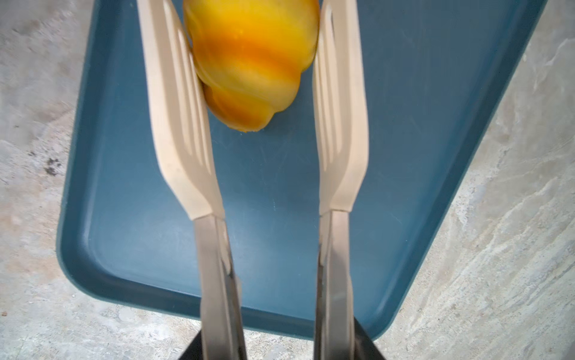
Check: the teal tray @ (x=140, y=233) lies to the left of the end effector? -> Yep.
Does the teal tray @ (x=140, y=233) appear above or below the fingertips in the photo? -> Above.
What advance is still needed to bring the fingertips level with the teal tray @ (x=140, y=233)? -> Approx. 5.8 cm.
